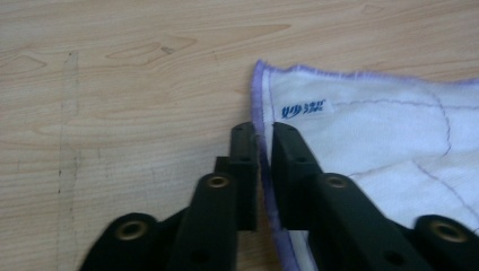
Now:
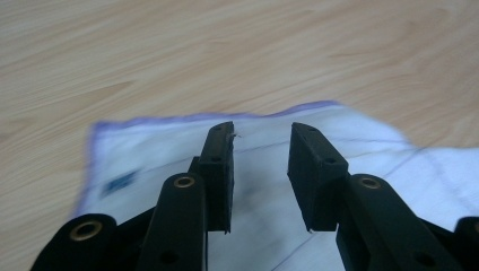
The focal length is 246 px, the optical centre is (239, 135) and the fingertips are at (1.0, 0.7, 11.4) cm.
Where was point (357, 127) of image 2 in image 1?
out of view
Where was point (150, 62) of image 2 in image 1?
[305, 11]
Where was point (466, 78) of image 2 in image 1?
out of view
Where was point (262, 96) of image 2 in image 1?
[426, 65]
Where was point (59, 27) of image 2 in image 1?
out of view
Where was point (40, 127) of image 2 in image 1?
[201, 48]
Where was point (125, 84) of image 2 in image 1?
[283, 26]
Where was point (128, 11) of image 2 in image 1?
out of view
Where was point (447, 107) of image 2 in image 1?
out of view
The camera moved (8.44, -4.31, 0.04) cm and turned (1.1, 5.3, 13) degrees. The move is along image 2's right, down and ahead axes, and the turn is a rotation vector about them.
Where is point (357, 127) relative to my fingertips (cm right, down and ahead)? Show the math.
Match in image 1: out of view, so can't triangulate
Depth ≈ 17.1 cm
Right of the camera = (x − centre x) × depth / focal length = (357 − 239) × 17.1 / 246 = 8.2 cm
Down from the camera = (y − centre y) × depth / focal length = (127 − 135) × 17.1 / 246 = -0.6 cm
Offset = (right, down, depth) − fingertips = (8.2, -0.6, 17.1) − (1.0, 0.7, 11.4) = (7.2, -1.3, 5.7) cm
Between the fingers? no
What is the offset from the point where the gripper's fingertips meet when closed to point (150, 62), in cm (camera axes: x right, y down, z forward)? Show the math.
Match in image 1: (305, 11)
Lens distortion: small
With the camera's turn undone = (305, 11) rotated by (-1.1, -5.3, -13) degrees = (253, 10)
Shift in x = 253 − 150 = 103 px
Pixels from centre = 253 − 239 = 14 px
Depth = (focal length × move right − pixels from centre × move ahead) / shift = (246 × 8.44 − 14 × 0.04) / 103 = (2076.24 − 0.56) / 103 = 2075.68 / 103 = 20.2 cm
Right of the camera = (x − centre x) × depth / focal length = (150 − 239) × 20.2 / 246 = -7.3 cm
Down from the camera = (y − centre y) × depth / focal length = (62 − 135) × 20.2 / 246 = -6.0 cm
Offset = (right, down, depth) − fingertips = (-7.3, -6.0, 20.2) − (1.0, 0.7, 11.4) = (-8.3, -6.7, 8.8) cm
Between the fingers? no
